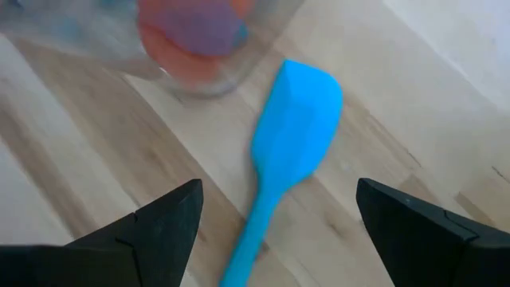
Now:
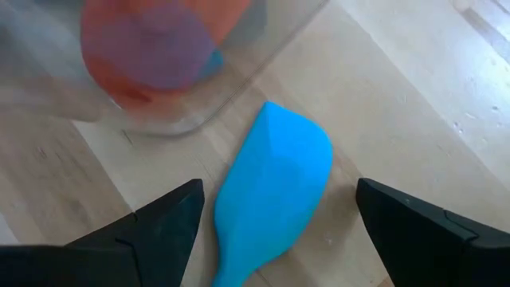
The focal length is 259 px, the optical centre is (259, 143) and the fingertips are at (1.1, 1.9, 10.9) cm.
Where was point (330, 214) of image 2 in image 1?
[346, 147]
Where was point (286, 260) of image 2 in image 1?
[311, 183]
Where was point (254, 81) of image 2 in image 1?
[274, 44]
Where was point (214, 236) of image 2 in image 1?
[253, 166]
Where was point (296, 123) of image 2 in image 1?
[311, 74]
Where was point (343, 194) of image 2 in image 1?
[356, 132]
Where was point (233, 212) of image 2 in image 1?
[267, 148]
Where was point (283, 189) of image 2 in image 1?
[305, 128]
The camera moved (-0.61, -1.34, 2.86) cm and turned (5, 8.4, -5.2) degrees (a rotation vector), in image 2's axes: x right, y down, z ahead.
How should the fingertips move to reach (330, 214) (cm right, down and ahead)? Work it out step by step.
Match in image 1: (346, 147)
Lens distortion: small
Corrected for the turn = (346, 147) rotated by (-5, -8.4, 5.2) degrees = (304, 175)
Shift in y = 175 − 214 = -39 px
Pixels from centre = 175 − 143 = 32 px
Depth = (focal length × move down − pixels from centre × move ahead) ÷ shift = (259 × (-1.34) − 32 × 2.86) ÷ (-39) = (-347.06 − 91.52) ÷ (-39) = -438.58 ÷ (-39) = 11.2 cm
Right of the camera = (x − centre x) × depth ÷ focal length = (330 − 259) × 11.2 ÷ 259 = 3.1 cm
Down from the camera = (y − centre y) × depth ÷ focal length = (214 − 143) × 11.2 ÷ 259 = 3.1 cm
From the fingertips = (right, down, depth) − fingertips = (3.1, 3.1, 11.2) − (1.1, 1.9, 10.9) = (2.0, 1.2, 0.3) cm
Would closing now pinch that exact spot? maybe
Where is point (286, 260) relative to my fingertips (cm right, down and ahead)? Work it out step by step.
Match in image 1: (311, 183)
Lens distortion: small
Corrected for the turn = (311, 183) rotated by (-5, -8.4, 5.2) degrees = (268, 208)
Shift in y = 208 − 260 = -52 px
Pixels from centre = 208 − 143 = 65 px
Depth = (focal length × move down − pixels from centre × move ahead) ÷ shift = (259 × (-1.34) − 65 × 2.86) ÷ (-52) = (-347.06 − 185.9) ÷ (-52) = -532.96 ÷ (-52) = 10.2 cm
Right of the camera = (x − centre x) × depth ÷ focal length = (286 − 259) × 10.2 ÷ 259 = 1.1 cm
Down from the camera = (y − centre y) × depth ÷ focal length = (260 − 143) × 10.2 ÷ 259 = 4.6 cm
From the fingertips = (right, down, depth) − fingertips = (1.1, 4.6, 10.2) − (1.1, 1.9, 10.9) = (0.0, 2.7, -0.7) cm
Would closing now pinch that exact spot? no
